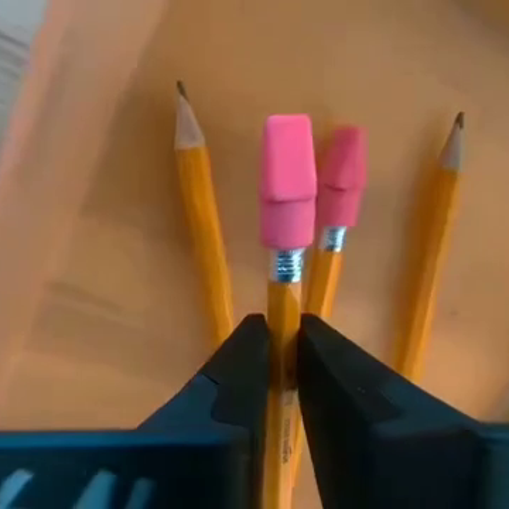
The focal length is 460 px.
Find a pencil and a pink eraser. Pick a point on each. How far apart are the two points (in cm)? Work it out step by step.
Pencil: at (194, 163), depth ≈ 11.4 cm
Pink eraser: at (287, 191), depth ≈ 8.6 cm
Gap in the image plane ≈ 2.3 cm
Depth gap = 11.4 - 8.6 = 2.8 cm
Total distance = √(gap in the image plane² + depth gap²) = √(2.3² + 2.8²) = 3.6 cm
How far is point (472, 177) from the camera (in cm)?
13.4
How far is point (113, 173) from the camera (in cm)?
11.6
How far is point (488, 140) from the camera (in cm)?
13.0
